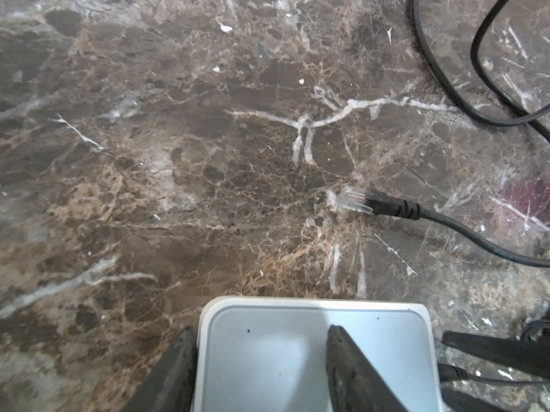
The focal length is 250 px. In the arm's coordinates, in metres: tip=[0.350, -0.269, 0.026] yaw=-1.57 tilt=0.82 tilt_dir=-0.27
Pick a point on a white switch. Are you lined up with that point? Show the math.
White switch: pixel (388, 344)
Where the gripper would land, going straight down: (258, 344)
Error right in the picture ≈ 0.055 m
Error up in the picture ≈ -0.003 m
Picture right, in the arm's axes = (cos(yaw), sin(yaw)) = (cos(-1.57), sin(-1.57)) = (0.001, -1.000)
Picture up, in the arm's axes = (-sin(yaw), cos(yaw)) = (1.000, 0.001)
Move = error right × picture right + error up × picture up = 0.055 × (0.001, -1.000) + (-0.003) × (1.000, 0.001) = (-0.003, -0.055) m
New position = tip + move = (0.350, -0.269) + (-0.003, -0.055) = (0.347, -0.324) m
Length of the move = √((-0.003)² + (-0.055)²) = 0.055 m
Lined up (within 0.02 m)? 0.055 ≥ 0.02, so no
